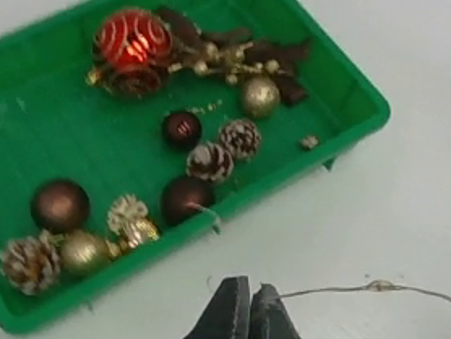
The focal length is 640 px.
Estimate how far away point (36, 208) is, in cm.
51.0
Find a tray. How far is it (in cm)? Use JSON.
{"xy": [2, 119], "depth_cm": 58.0}
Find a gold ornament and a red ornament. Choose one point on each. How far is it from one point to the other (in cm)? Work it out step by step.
Gold ornament: at (258, 96), depth ≈ 59.0 cm
Red ornament: at (132, 46), depth ≈ 55.1 cm
Gap across the image ≈ 11.7 cm
Depth gap = 59.0 − 55.1 = 3.9 cm
Distance = √(gap across the image² + depth gap²) = √(11.7² + 3.9²) = 12.3 cm
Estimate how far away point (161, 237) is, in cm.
48.8
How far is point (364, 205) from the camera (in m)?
0.592
